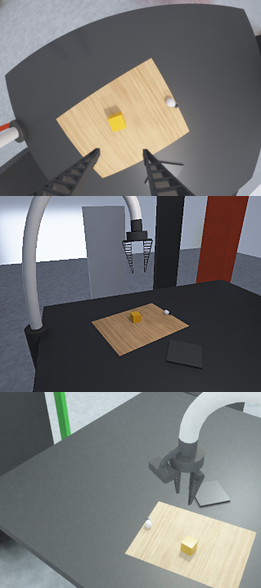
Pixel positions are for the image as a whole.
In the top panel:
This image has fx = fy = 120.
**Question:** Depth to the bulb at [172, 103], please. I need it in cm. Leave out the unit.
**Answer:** 31

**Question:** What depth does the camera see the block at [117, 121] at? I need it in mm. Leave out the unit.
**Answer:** 292

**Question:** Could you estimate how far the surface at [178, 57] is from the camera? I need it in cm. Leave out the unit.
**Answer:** 32

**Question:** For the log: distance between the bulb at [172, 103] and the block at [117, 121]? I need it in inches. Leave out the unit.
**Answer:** 6

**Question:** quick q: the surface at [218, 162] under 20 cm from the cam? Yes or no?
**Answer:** no

